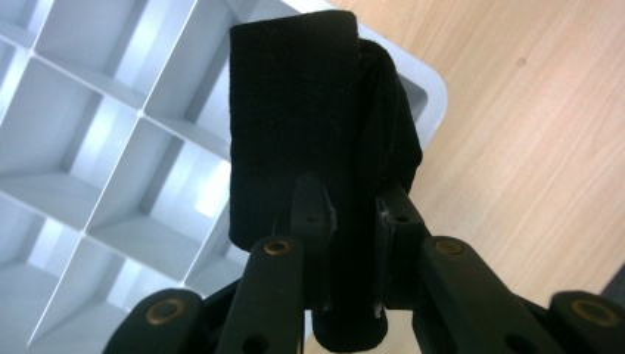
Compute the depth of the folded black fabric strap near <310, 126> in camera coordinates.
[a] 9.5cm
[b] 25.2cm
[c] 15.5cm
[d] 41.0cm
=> a
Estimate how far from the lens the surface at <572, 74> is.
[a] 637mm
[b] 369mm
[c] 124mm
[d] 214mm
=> d
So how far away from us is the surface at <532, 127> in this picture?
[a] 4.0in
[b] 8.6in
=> b
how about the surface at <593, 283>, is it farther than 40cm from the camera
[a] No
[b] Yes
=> a
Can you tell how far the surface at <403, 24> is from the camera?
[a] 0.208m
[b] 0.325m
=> a
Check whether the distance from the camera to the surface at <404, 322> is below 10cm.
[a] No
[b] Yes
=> a
